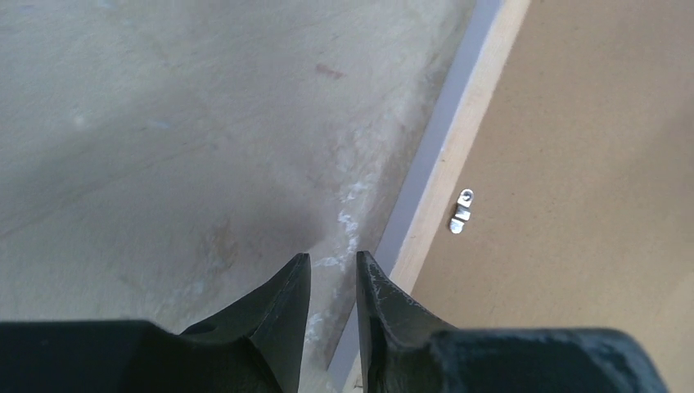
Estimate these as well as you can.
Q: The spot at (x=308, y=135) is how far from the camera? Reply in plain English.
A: The range from the camera to the spot at (x=308, y=135) is 158 millimetres.
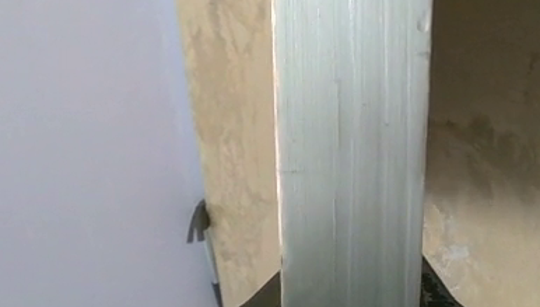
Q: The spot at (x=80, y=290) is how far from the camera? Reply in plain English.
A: The range from the camera to the spot at (x=80, y=290) is 626 millimetres.
